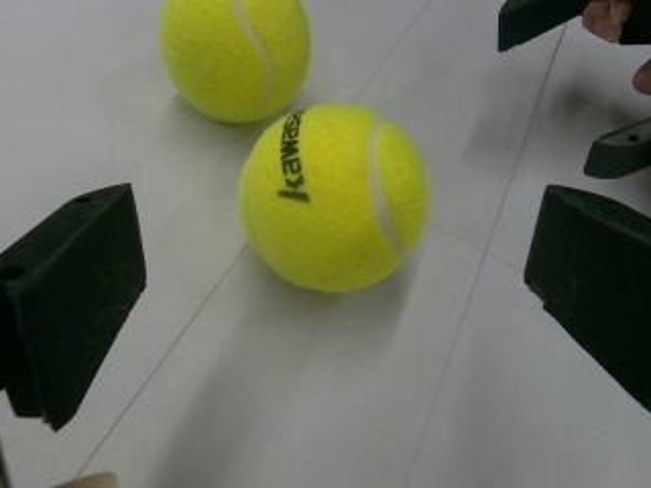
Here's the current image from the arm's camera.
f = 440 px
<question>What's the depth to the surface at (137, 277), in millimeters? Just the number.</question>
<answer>91</answer>
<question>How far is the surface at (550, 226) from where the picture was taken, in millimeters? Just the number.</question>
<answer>89</answer>
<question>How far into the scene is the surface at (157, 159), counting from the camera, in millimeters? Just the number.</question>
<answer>193</answer>
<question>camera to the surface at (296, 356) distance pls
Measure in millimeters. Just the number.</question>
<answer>160</answer>
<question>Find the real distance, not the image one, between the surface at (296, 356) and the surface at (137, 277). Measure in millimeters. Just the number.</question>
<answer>82</answer>
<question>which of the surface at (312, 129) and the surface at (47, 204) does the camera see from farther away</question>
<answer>surface at (47, 204)</answer>
